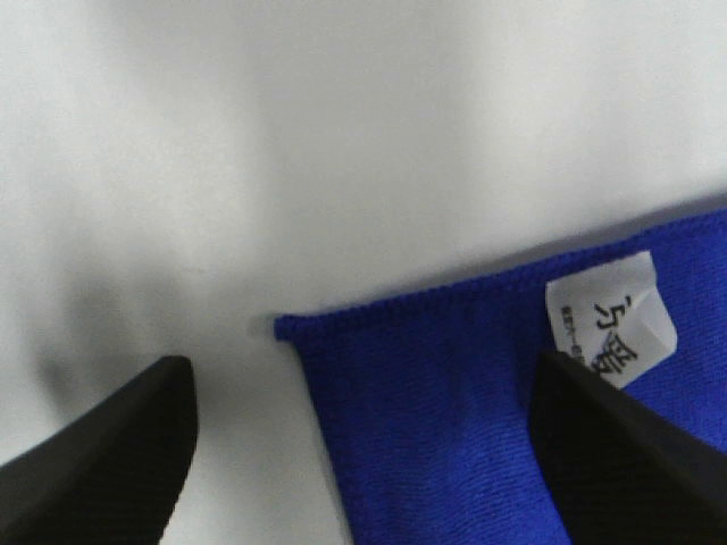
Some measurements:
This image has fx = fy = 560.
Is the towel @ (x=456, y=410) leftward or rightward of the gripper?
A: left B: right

B

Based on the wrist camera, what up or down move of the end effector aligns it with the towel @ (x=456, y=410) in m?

0.003 metres down

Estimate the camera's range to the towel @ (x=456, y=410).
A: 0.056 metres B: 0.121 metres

B

